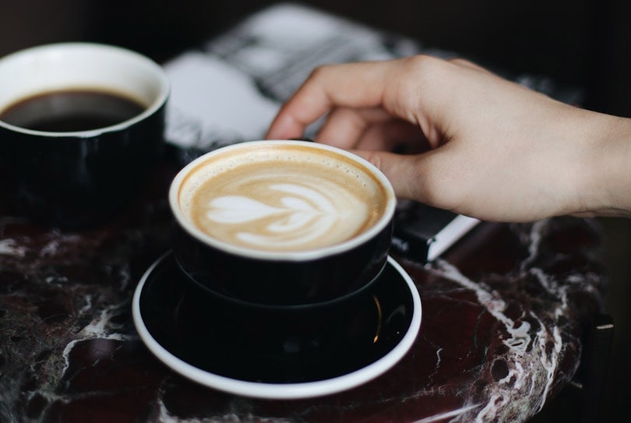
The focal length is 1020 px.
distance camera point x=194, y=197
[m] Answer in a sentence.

The estimated depth of point x=194, y=197 from the camera is 0.477 m.

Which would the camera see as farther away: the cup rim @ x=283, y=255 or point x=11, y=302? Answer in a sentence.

As for the cup rim @ x=283, y=255 and point x=11, y=302, the farther away is point x=11, y=302.

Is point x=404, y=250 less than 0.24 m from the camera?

no

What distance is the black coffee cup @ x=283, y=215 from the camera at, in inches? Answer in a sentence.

Measured from the camera, the black coffee cup @ x=283, y=215 is 18.6 in away.

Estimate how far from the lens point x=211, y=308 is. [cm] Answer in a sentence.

Relative to the camera, point x=211, y=308 sits at a depth of 46.7 cm.

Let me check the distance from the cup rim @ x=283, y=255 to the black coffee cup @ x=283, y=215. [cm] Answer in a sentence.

Taking depth into account, the cup rim @ x=283, y=255 and the black coffee cup @ x=283, y=215 are 5.4 cm apart.

